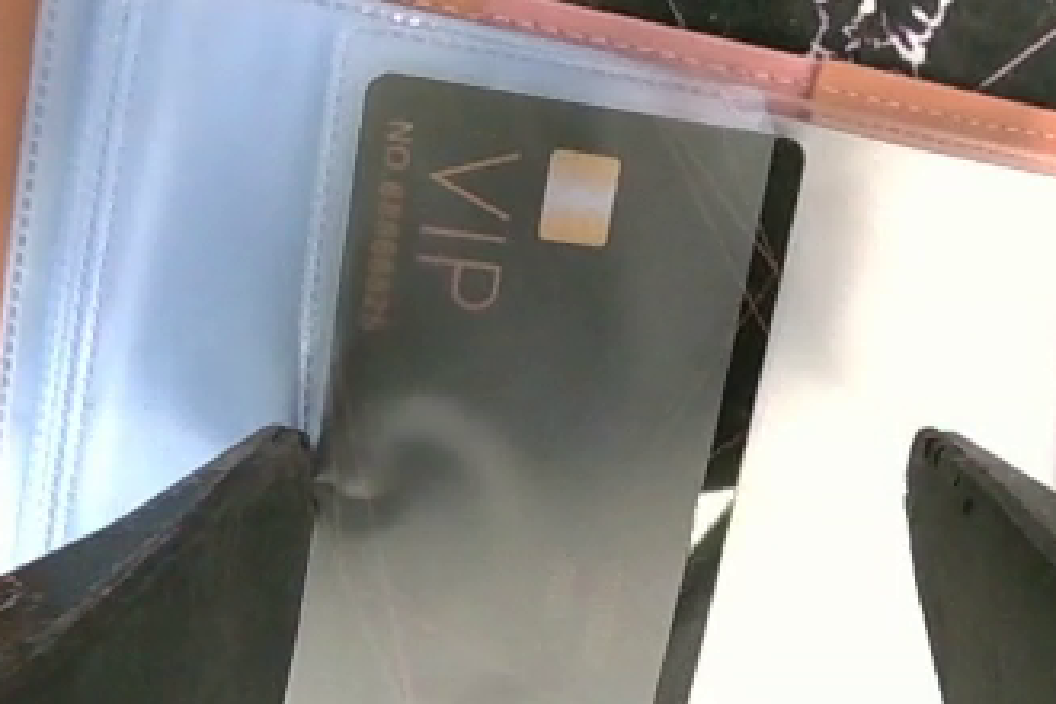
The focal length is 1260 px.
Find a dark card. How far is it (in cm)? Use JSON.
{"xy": [558, 264], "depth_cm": 14.9}
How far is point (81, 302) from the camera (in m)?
0.148
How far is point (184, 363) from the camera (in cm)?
14.9
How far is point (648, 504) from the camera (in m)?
0.160
